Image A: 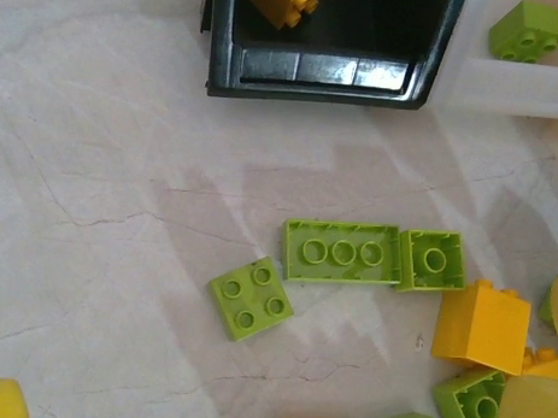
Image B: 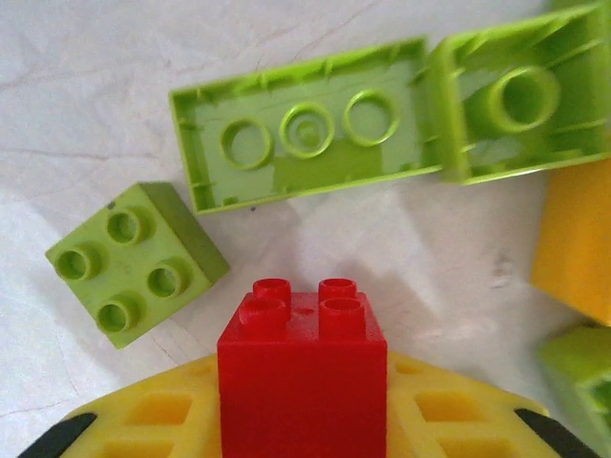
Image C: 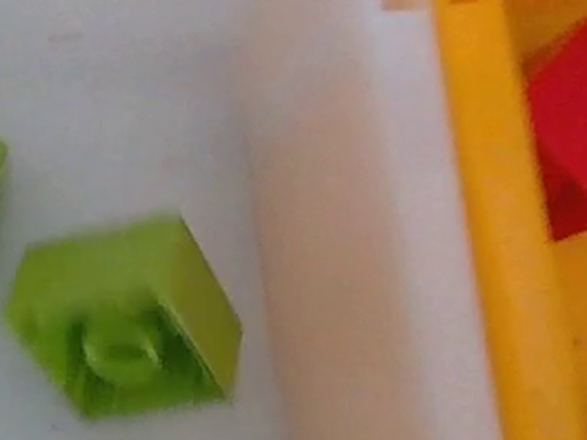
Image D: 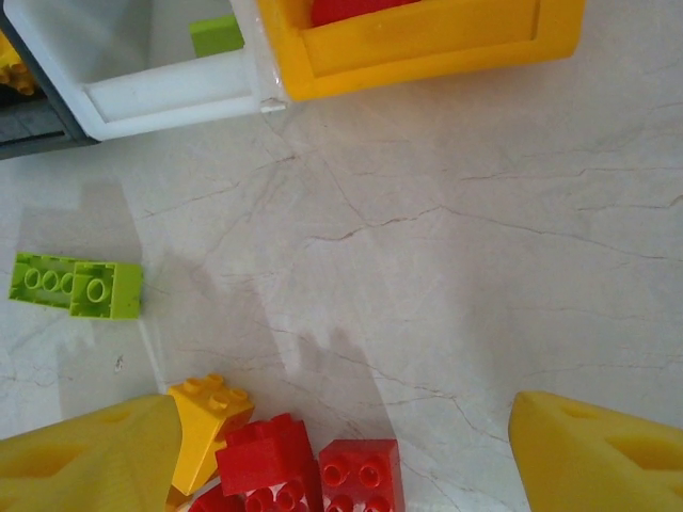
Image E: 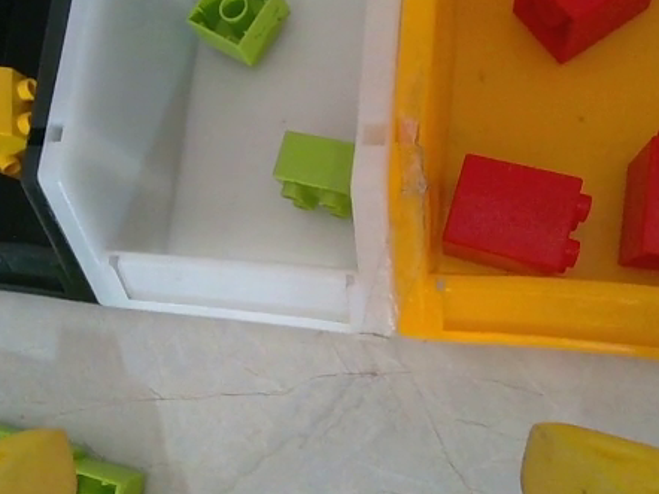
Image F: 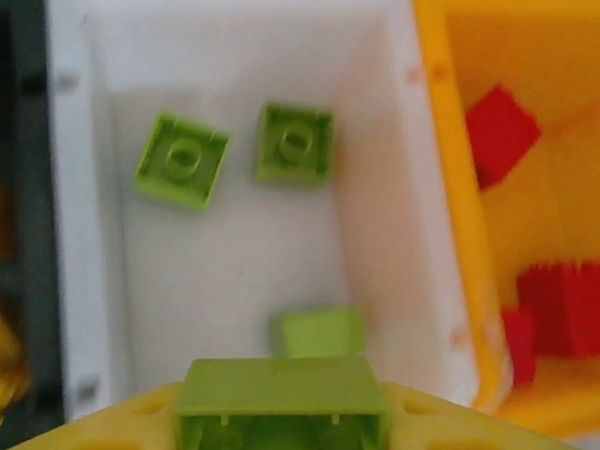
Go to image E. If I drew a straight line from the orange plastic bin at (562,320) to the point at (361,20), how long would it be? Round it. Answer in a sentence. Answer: That's roughly 16cm.
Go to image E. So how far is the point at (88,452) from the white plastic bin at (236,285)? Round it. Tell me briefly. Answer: roughly 12cm
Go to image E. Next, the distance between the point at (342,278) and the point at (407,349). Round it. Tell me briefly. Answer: Estimated: 5cm.
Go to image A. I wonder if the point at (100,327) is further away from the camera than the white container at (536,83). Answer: No
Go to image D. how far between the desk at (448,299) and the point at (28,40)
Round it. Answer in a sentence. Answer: That's roughly 23cm.
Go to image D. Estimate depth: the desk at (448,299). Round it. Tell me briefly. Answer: 19cm, roughly.
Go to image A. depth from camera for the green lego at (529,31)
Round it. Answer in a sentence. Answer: The green lego at (529,31) sits about 30cm away.
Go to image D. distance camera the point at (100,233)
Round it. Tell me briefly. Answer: Close to 26cm.
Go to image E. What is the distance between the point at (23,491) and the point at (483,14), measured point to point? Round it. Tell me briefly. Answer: Looks like 24cm.
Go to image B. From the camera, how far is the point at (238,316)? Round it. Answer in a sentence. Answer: The depth is 8cm.
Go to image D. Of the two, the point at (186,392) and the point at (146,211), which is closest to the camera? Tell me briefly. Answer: The point at (186,392), by the look of it.
